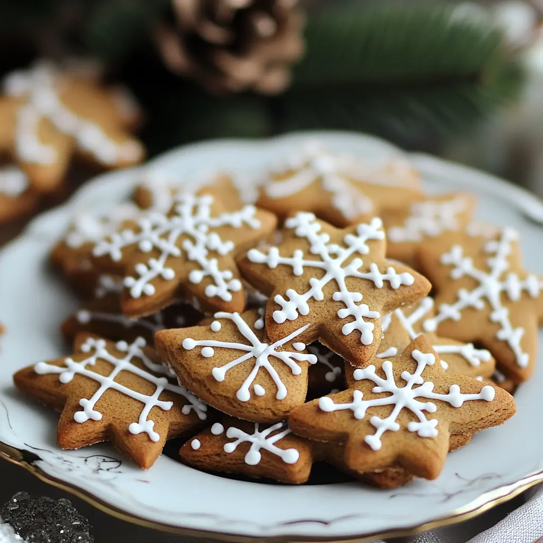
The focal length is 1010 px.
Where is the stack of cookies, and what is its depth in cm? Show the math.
Pixel: (292, 322)
Edge pixels: (15, 379), (539, 314)
Span in the image = √((539 - 15)² + (379 - 314)²) = 528 px
Actual span ≈ 18.4 cm
Distance from the camera = focal length · actual span / span in the image = 1010 · 18.4 / 528 = 35.2 cm
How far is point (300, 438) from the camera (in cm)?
32.7
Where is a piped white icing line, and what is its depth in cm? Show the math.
Pixel: (402, 400)
Edge pixels: (318, 406), (495, 391)
Span in the image = √((495 - 318)² + (406 - 391)²) = 178 px
Actual span ≈ 5.7 cm
Distance from the camera = focal length · actual span / span in the image = 1010 · 5.7 / 178 = 32.3 cm
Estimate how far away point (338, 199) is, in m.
0.401
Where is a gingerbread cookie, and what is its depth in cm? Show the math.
Pixel: (402, 413)
Edge pixels: (291, 428), (511, 397)
Span in the image = √((511 - 291)² + (428 - 397)²) = 222 px
Actual span ≈ 7.1 cm
Distance from the camera = focal length · actual span / span in the image = 1010 · 7.1 / 222 = 32.3 cm
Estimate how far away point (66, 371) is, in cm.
34.5
